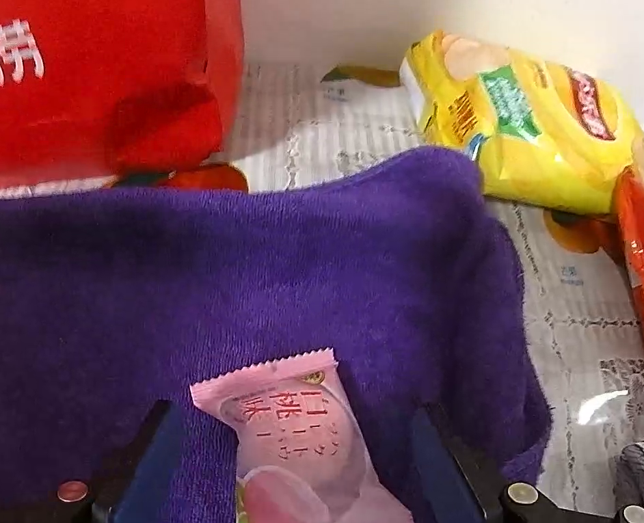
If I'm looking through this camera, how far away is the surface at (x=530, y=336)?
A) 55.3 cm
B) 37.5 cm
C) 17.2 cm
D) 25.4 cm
C)
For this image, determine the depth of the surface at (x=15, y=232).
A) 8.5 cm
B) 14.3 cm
B)
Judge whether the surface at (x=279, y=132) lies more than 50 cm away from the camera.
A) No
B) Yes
A)
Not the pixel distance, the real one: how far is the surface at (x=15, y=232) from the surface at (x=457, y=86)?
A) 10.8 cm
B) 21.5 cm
B)
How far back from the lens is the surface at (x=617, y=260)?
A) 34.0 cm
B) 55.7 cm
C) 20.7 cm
C)
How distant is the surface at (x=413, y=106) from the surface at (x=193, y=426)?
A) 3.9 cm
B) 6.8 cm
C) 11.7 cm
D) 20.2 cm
D)
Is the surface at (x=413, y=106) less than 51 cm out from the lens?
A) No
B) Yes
B)
